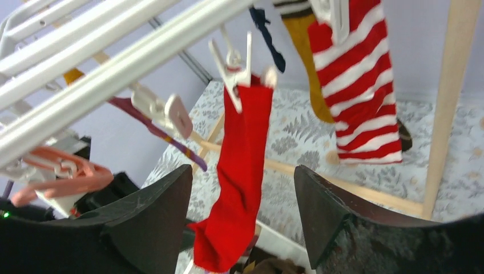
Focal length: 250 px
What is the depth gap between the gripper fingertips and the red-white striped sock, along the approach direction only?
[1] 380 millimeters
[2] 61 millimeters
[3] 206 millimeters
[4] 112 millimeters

[4]

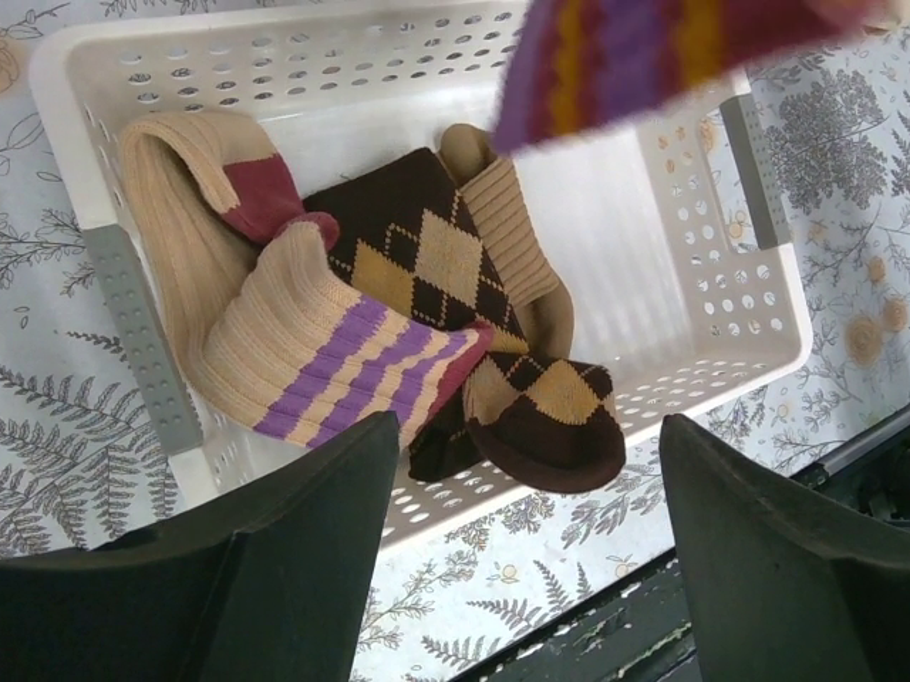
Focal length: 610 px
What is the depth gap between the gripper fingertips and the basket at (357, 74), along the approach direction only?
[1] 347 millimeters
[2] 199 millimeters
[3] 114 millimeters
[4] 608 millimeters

[2]

